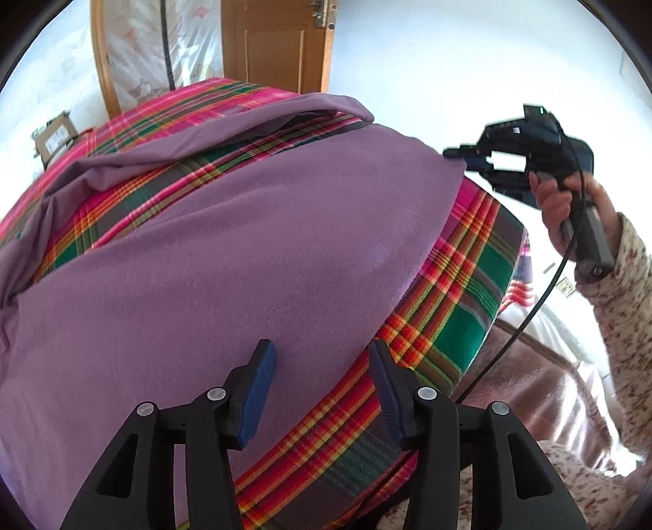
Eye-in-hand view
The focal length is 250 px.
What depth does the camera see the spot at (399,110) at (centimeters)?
87.2
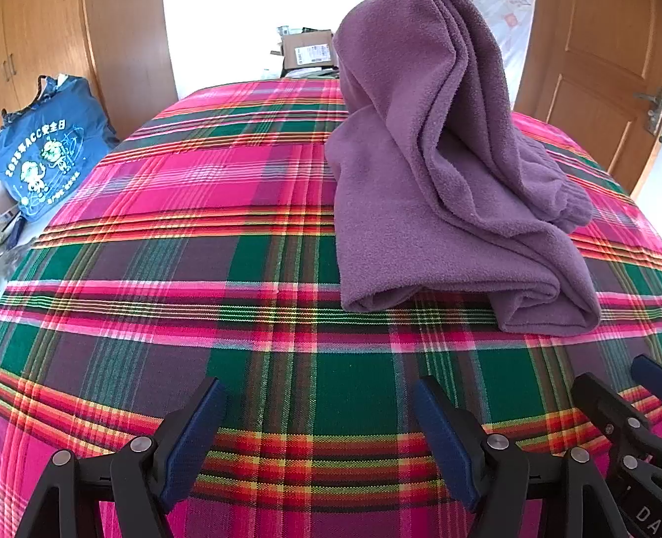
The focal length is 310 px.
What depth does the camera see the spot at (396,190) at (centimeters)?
14.4
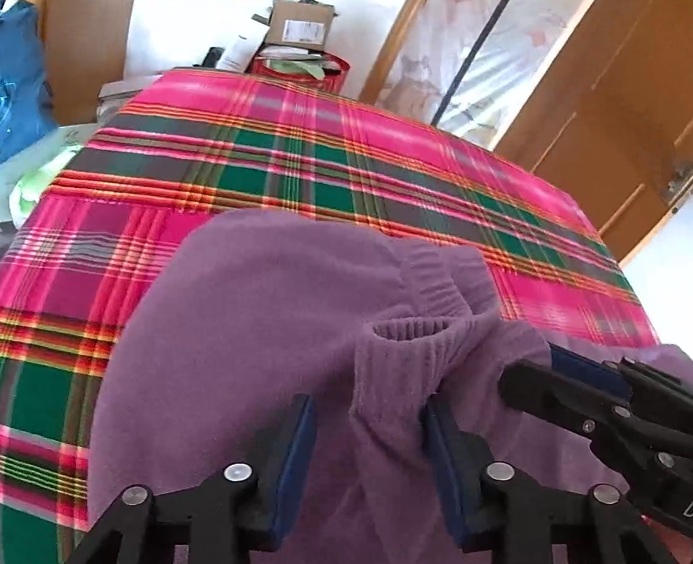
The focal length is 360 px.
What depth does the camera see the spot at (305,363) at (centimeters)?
13.5
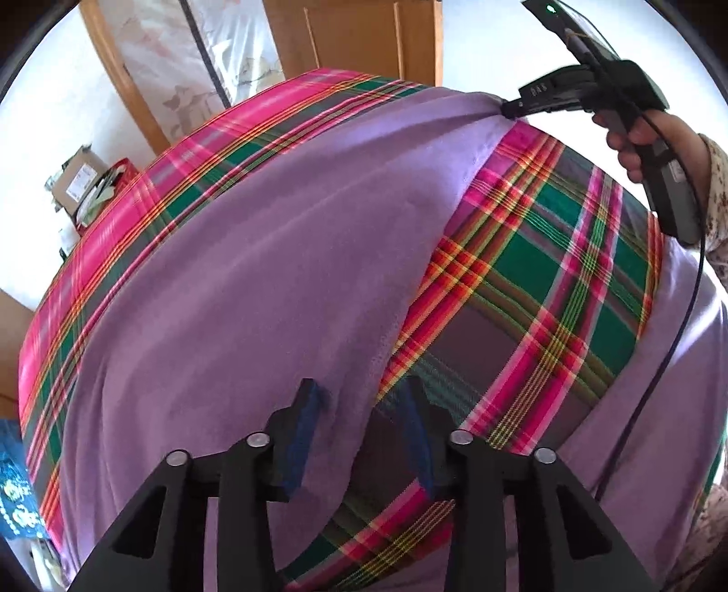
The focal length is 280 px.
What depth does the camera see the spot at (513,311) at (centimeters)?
13.4
